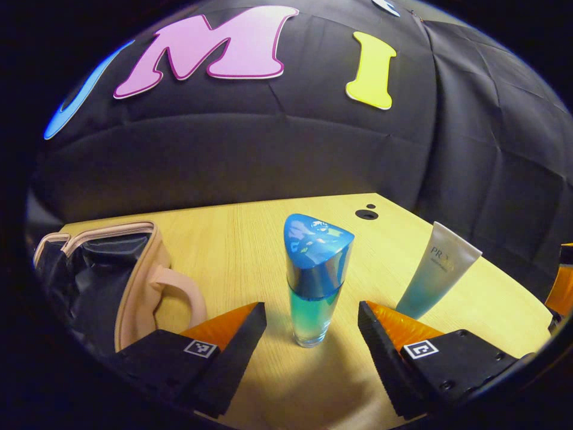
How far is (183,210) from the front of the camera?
1.376 ft

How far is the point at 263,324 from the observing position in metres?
0.135

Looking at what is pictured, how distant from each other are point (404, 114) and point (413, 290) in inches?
20.29

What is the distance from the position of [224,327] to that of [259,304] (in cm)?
4.3

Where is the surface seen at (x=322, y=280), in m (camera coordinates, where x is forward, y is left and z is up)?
(0.079, -0.015, -0.033)

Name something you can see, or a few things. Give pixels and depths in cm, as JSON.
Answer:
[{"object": "tube", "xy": [437, 278], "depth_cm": 11.1}, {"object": "blue-capped bottle", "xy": [314, 280], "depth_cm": 7.9}]

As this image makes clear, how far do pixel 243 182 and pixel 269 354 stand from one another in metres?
0.366

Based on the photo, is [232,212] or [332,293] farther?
[232,212]

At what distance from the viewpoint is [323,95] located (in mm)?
327

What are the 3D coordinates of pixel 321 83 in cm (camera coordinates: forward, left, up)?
(30.9, -6.1, 31.4)

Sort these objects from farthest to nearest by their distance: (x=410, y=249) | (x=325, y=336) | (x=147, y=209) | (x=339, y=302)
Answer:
(x=147, y=209), (x=410, y=249), (x=339, y=302), (x=325, y=336)

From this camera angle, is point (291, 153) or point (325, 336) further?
point (291, 153)

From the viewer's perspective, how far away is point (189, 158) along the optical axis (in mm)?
345

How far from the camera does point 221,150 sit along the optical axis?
1.163ft

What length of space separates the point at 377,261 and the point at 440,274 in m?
0.155

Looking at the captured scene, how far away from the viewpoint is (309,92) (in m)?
0.319

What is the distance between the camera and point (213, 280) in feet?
0.748

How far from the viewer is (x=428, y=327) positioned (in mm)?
71
